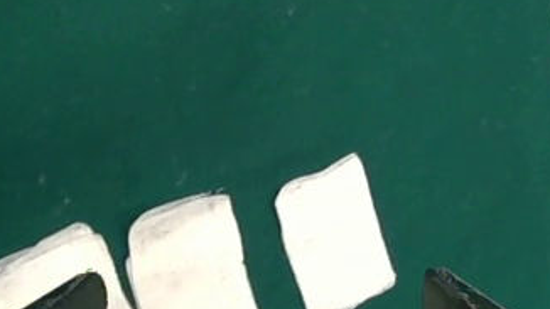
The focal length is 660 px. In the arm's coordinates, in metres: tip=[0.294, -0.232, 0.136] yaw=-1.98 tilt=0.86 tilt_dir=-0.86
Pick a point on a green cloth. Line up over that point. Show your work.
Green cloth: pixel (363, 4)
Where the gripper would land: (133, 206)
Offset right in the picture ≈ 0.106 m
Offset up in the picture ≈ 0.085 m
Picture right, in the arm's axes = (cos(yaw), sin(yaw)) = (cos(-1.98), sin(-1.98)) = (-0.398, -0.917)
Picture up, in the arm's axes = (-sin(yaw), cos(yaw)) = (0.917, -0.398)
Move = offset right × picture right + offset up × picture up = 0.106 × (-0.398, -0.917) + 0.085 × (0.917, -0.398) = (0.036, -0.131) m
New position = tip + move = (0.294, -0.232) + (0.036, -0.131) = (0.330, -0.363) m
Length of the move = √(0.036² + (-0.131)²) = 0.136 m
Lined up to begin with (within 0.02 m)? 0.136 ≥ 0.02, so no
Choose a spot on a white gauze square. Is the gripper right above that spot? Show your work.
White gauze square: pixel (333, 240)
Where the gripper would land: (133, 206)
Offset right in the picture ≈ 0.091 m
Offset up in the picture ≈ -0.022 m
Picture right, in the arm's axes = (cos(yaw), sin(yaw)) = (cos(-1.98), sin(-1.98)) = (-0.398, -0.917)
Picture up, in the arm's axes = (-sin(yaw), cos(yaw)) = (0.917, -0.398)
Move = offset right × picture right + offset up × picture up = 0.091 × (-0.398, -0.917) + (-0.022) × (0.917, -0.398) = (-0.056, -0.075) m
New position = tip + move = (0.294, -0.232) + (-0.056, -0.075) = (0.238, -0.307) m
Length of the move = √((-0.056)² + (-0.075)²) = 0.094 m
Lined up (within 0.02 m)? 0.094 ≥ 0.02, so no
